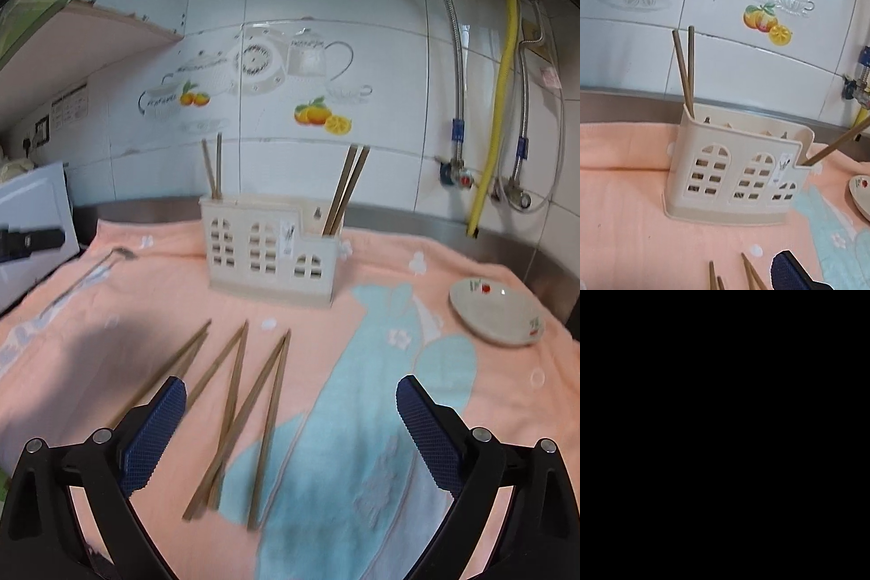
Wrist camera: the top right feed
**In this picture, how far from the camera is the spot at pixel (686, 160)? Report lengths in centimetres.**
32.9 centimetres

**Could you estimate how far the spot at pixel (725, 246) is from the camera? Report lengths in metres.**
0.350 metres

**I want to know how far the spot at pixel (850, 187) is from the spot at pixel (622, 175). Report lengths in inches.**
17.9 inches

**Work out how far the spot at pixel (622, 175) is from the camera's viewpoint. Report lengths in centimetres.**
40.6 centimetres

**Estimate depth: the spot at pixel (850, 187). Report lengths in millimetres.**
562 millimetres

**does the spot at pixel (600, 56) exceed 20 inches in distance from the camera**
no

